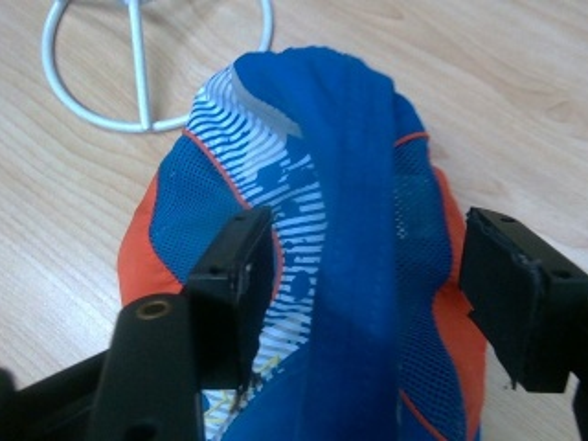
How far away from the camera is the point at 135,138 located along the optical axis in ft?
0.76

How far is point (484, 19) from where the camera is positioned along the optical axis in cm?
22.8

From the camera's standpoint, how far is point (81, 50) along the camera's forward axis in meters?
0.25

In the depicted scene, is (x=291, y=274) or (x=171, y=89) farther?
(x=171, y=89)

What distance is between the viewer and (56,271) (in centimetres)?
21.6

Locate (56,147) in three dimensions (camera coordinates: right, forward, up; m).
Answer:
(-0.133, 0.236, 0.041)

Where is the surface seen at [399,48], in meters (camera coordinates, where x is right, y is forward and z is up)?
(0.062, 0.229, 0.101)

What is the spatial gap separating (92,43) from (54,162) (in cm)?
7.9

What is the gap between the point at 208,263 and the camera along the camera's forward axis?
7.6 centimetres

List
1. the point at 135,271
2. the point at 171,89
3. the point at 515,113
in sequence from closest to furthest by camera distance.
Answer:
the point at 135,271 → the point at 515,113 → the point at 171,89

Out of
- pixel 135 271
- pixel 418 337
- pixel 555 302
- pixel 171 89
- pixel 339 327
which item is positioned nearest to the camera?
pixel 555 302

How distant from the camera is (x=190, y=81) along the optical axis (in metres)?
0.24

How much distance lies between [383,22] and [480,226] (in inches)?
7.48

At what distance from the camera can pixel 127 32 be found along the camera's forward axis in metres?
0.25

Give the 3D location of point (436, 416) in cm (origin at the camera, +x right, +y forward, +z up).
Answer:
(4.4, 11.9, -6.0)

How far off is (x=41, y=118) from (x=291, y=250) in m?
0.18

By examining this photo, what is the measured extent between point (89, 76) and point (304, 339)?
8.21 inches

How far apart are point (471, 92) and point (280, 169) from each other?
13.2 cm

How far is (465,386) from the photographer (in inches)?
5.21

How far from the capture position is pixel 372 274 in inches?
3.72

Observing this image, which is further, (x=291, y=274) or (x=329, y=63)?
(x=291, y=274)

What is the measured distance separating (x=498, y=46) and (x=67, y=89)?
254 mm

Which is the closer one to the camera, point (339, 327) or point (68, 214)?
point (339, 327)
